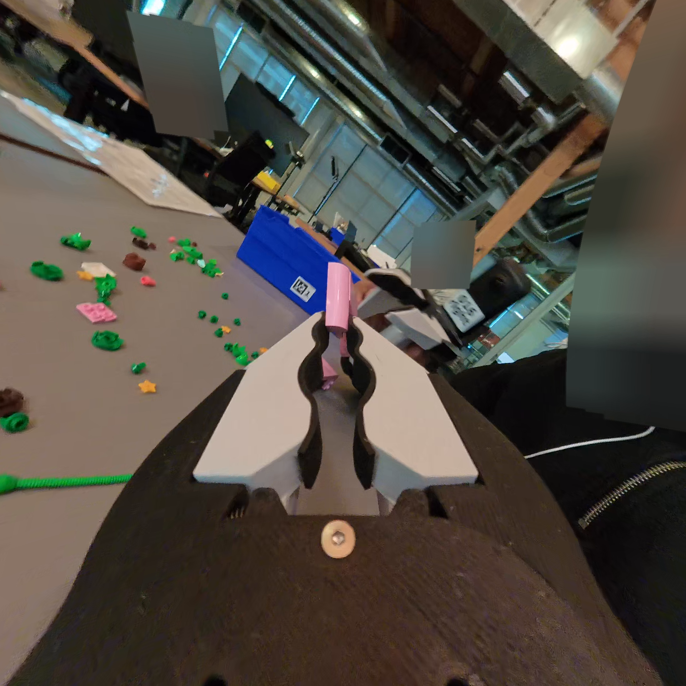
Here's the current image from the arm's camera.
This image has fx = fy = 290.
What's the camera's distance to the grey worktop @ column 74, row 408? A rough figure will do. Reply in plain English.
Along the camera's viewing axis, the grey worktop @ column 74, row 408 is 15cm out.

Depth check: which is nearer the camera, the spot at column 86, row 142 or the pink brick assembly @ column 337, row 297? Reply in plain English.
Between the pink brick assembly @ column 337, row 297 and the spot at column 86, row 142, the nearer to the camera turns out to be the pink brick assembly @ column 337, row 297.

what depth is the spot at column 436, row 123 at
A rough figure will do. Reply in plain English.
The estimated depth of the spot at column 436, row 123 from the camera is 404cm.

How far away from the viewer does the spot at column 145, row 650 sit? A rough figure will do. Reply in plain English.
The spot at column 145, row 650 sits 4cm from the camera.

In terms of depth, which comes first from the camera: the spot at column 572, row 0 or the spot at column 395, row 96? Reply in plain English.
Of the spot at column 572, row 0 and the spot at column 395, row 96, the one in front from the camera's view is the spot at column 572, row 0.

